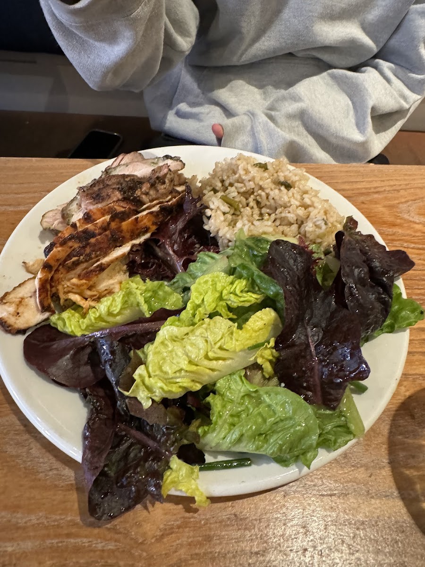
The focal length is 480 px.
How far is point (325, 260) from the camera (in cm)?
33.8
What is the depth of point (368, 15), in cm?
46.9
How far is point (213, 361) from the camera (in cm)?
27.8
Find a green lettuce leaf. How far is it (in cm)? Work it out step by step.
Pixel: (199, 355)
Edge pixels: (124, 392), (278, 320)
Size in the image = sqrt((278 - 124)**2 + (392 - 320)**2) = 170 px
Physical size ~ 9.8 cm
Depth = focal length * physical size / size in the image = 480 * 9.8 / 170 = 27.7 cm
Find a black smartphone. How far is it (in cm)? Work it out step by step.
Pixel: (97, 145)
Edge pixels: (68, 155), (122, 139)
Size in the image = sqrt((122 - 68)**2 + (155 - 139)**2) = 56 px
Physical size ~ 6.5 cm
Depth = focal length * physical size / size in the image = 480 * 6.5 / 56 = 55.7 cm
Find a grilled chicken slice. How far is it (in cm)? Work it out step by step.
Pixel: (101, 241)
Edge pixels: (36, 280), (182, 193)
Size in the image = sqrt((182 - 36)**2 + (280 - 193)**2) = 170 px
Physical size ~ 12.0 cm
Depth = focal length * physical size / size in the image = 480 * 12.0 / 170 = 33.9 cm
